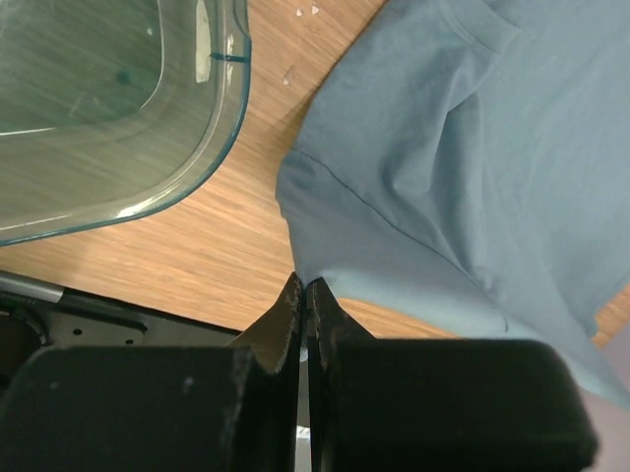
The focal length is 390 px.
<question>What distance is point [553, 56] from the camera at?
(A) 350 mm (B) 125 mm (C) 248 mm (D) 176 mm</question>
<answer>(A) 350 mm</answer>
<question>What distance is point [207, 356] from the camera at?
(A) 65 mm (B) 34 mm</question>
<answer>(B) 34 mm</answer>
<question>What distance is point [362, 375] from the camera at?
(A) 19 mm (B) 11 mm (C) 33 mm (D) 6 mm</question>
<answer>(C) 33 mm</answer>
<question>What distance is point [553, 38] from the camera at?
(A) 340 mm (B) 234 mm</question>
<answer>(A) 340 mm</answer>
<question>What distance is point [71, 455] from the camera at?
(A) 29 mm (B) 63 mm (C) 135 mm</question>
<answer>(A) 29 mm</answer>
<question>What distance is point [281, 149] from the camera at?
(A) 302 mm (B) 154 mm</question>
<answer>(A) 302 mm</answer>
